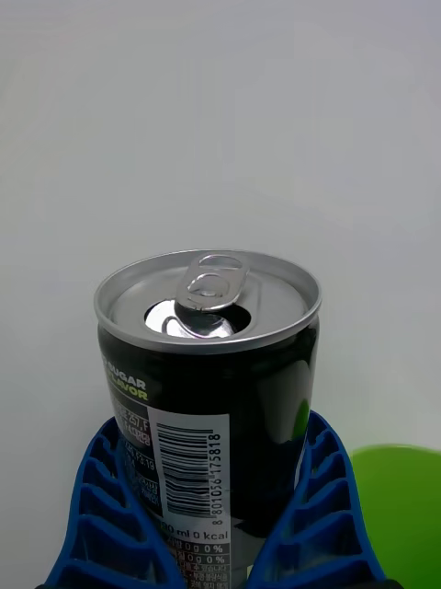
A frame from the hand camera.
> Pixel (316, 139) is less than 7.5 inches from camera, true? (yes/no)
No
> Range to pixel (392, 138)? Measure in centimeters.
31.1 centimeters, roughly.
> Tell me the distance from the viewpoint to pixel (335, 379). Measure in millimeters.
About 327 millimeters.
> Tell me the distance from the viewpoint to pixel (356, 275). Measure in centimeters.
31.5 centimeters.
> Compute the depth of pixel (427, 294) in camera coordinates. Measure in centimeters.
Its depth is about 37.7 centimeters.
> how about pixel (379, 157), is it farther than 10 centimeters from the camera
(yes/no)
Yes
